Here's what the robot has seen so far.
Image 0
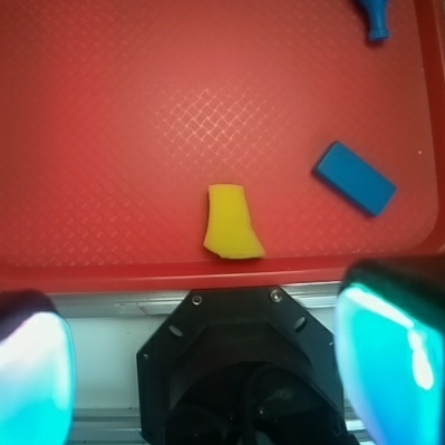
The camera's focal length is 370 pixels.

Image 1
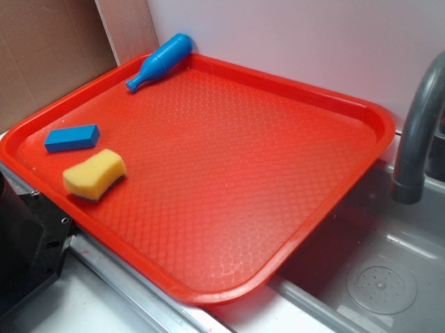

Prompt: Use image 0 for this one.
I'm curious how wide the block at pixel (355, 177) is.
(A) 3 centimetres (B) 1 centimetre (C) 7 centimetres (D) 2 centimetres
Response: A

